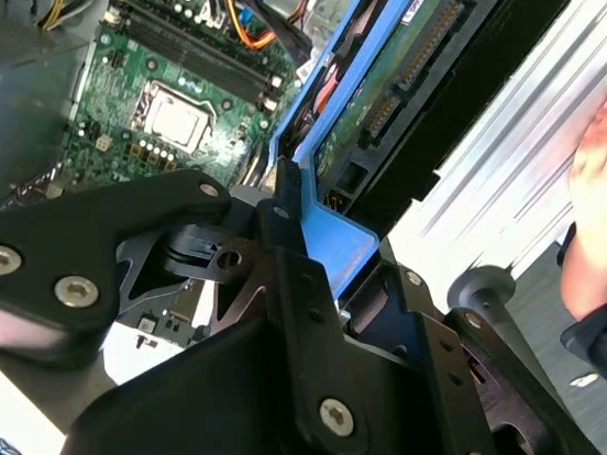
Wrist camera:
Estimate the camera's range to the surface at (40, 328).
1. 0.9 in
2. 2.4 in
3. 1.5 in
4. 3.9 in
2. 2.4 in
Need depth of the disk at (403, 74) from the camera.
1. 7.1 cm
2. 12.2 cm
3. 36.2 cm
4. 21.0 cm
2. 12.2 cm
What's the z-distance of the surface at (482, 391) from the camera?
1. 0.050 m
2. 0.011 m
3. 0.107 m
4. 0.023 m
3. 0.107 m
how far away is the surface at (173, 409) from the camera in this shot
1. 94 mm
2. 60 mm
2. 60 mm
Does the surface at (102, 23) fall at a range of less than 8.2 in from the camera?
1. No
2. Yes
1. No
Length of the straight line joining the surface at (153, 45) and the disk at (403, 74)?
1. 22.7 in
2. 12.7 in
2. 12.7 in
